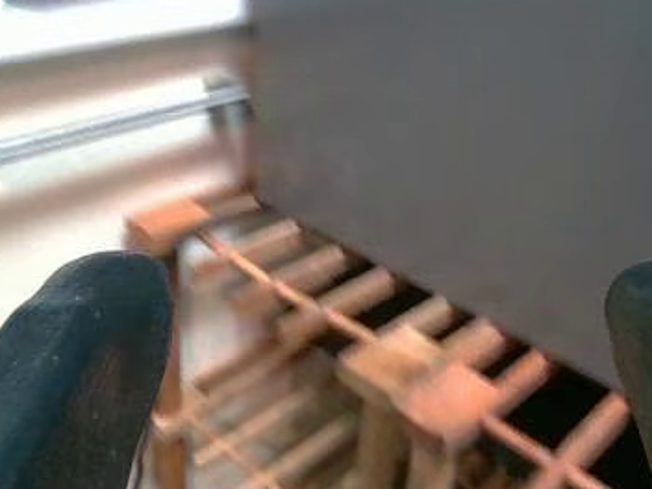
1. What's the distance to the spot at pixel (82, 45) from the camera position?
44.9 cm.
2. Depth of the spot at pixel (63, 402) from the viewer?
6.6 cm.
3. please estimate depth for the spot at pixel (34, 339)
7.2 cm.
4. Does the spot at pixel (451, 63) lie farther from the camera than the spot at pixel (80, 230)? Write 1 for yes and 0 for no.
0
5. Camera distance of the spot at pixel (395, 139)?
45.6 cm.
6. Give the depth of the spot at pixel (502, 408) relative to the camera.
40.1 cm.
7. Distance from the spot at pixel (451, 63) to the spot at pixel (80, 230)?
27.3 cm.
